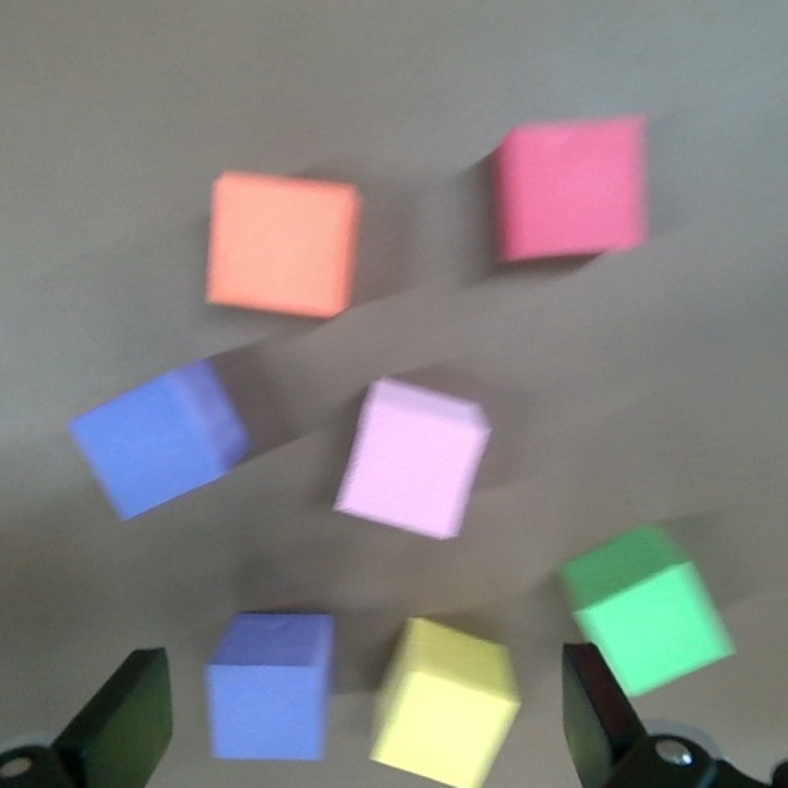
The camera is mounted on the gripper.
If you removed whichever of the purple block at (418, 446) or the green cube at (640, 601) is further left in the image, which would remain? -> the green cube
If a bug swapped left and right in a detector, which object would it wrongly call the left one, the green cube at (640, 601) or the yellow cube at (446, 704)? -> the green cube
